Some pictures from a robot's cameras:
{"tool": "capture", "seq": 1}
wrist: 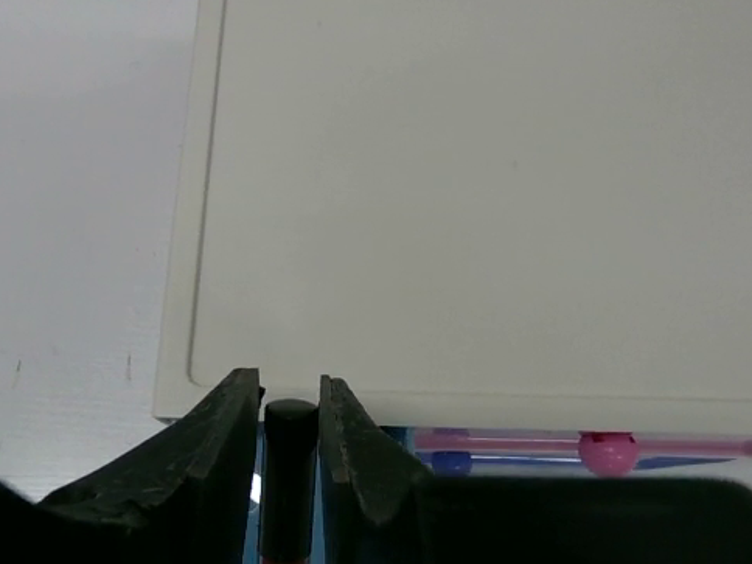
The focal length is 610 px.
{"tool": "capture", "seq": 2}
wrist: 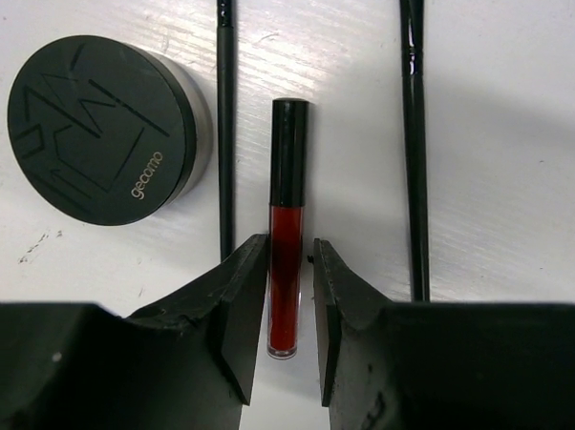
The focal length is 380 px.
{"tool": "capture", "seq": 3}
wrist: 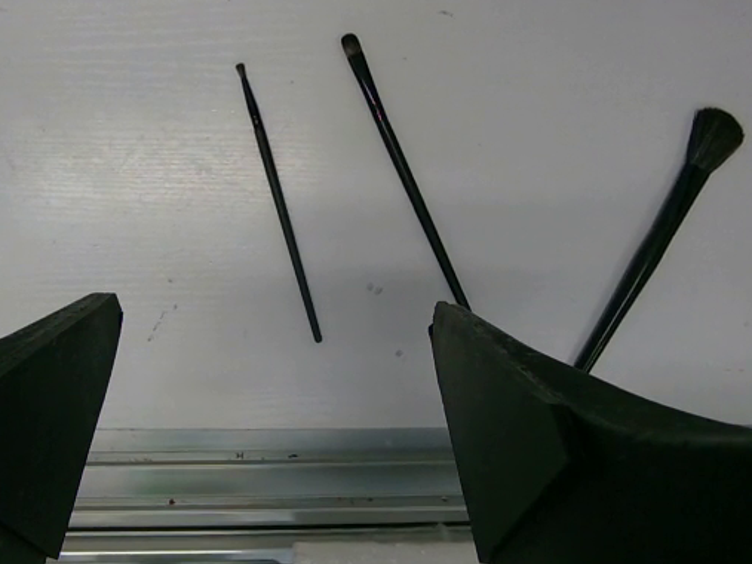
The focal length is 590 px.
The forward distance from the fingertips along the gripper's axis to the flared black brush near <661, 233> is 134 millimeters.
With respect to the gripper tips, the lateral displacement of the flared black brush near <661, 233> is 213 millimeters right.
